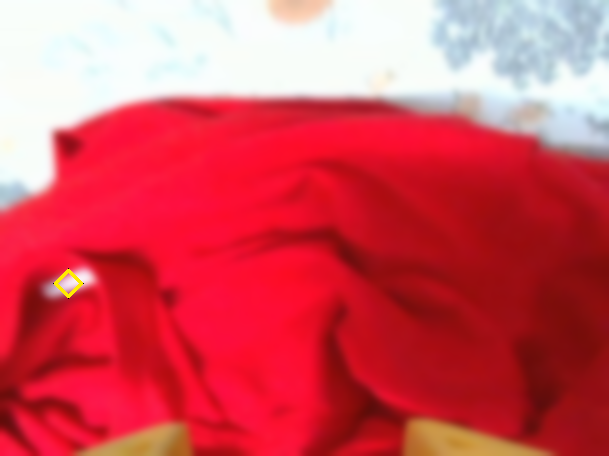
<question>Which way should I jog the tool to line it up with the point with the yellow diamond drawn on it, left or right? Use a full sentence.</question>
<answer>Compared with the jaws, the point with the yellow diamond drawn on it is off to the left.</answer>
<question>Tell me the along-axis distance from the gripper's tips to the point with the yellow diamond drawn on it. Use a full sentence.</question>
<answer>Projected onto the approach axis, the distance from the fingertips to the point with the yellow diamond drawn on it comes to 12.2 cm.</answer>
